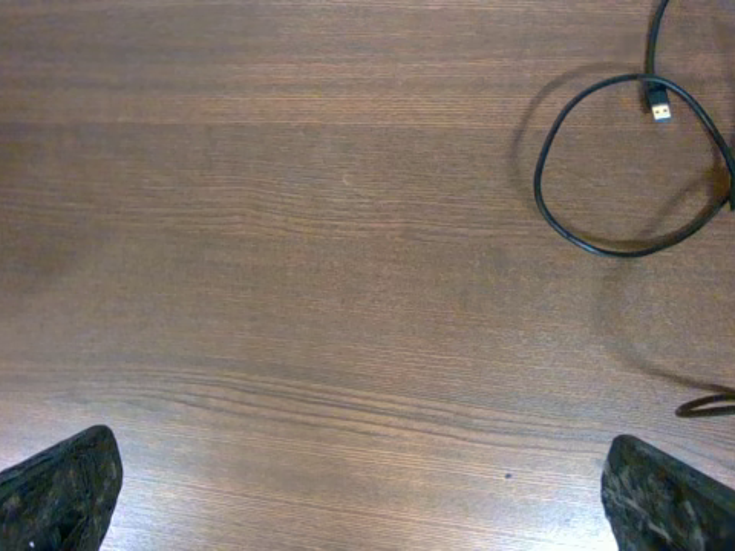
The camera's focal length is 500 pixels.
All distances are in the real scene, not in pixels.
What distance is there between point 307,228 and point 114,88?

~250 millimetres

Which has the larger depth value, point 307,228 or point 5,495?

point 307,228

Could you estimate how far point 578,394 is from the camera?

~409 millimetres

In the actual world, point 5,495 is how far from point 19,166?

~550 millimetres

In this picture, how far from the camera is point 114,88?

~495 millimetres

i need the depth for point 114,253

~477 millimetres

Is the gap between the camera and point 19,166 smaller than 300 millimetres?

no

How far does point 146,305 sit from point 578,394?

~393 millimetres

